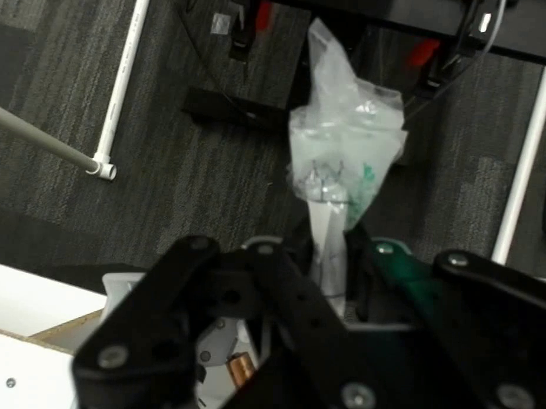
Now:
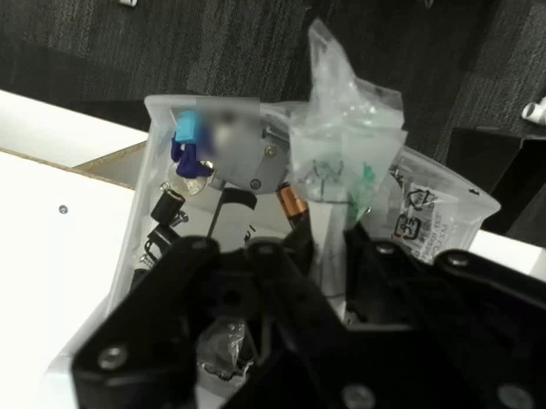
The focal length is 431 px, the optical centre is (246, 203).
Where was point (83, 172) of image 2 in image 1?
[39, 341]
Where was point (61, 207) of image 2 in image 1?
[9, 380]
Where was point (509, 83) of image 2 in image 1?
[455, 249]
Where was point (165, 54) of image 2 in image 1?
[138, 222]
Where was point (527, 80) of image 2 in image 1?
[471, 246]
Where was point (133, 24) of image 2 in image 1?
[110, 195]
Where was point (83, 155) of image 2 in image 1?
[43, 321]
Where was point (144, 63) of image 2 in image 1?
[117, 229]
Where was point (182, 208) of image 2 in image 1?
hidden
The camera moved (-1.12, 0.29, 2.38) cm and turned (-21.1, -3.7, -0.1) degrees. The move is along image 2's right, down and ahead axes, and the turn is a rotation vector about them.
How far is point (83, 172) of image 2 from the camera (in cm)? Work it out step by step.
Same point in image 1: (39, 341)
Lens distortion: small
With the camera's turn undone = (39, 341) rotated by (21.1, 3.7, 0.1) degrees = (81, 176)
Shift in y = 176 − 172 = 4 px, too small to triangulate
Estimated depth ≈ 35.8 cm
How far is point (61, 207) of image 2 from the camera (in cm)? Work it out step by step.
Same point in image 1: (9, 380)
Lens distortion: small
With the camera's turn undone = (9, 380) rotated by (21.1, 3.7, 0.1) degrees = (60, 209)
Shift in y = 209 − 207 = 2 px, too small to triangulate
Estimated depth ≈ 35.8 cm
